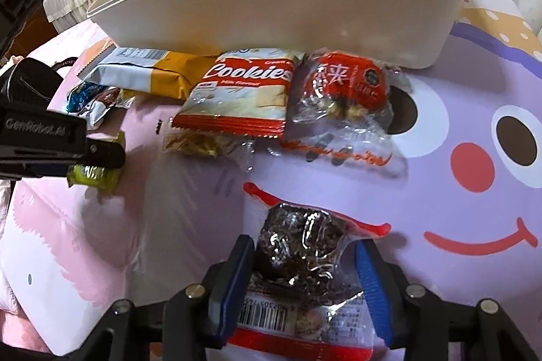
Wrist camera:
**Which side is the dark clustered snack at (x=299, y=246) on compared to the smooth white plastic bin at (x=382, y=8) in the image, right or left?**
left

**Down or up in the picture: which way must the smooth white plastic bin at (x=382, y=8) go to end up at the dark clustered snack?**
down

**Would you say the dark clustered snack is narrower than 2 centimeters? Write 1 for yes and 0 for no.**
0

